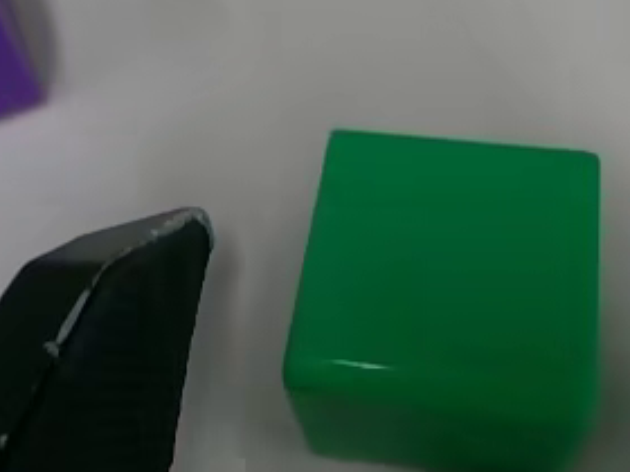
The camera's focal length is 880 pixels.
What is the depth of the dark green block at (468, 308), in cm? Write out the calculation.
Real size ≈ 2.8 cm
Endpoints: (298, 293), (600, 320)
Size in the image = sqrt((600 - 298)^2 + (320 - 293)^2) = 303 px
Distance from the camera = focal length * real size / size in the image = 880 * 2.8 / 303 = 8.1 cm
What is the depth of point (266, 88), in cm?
12.6
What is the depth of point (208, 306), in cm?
10.8
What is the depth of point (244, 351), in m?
0.105
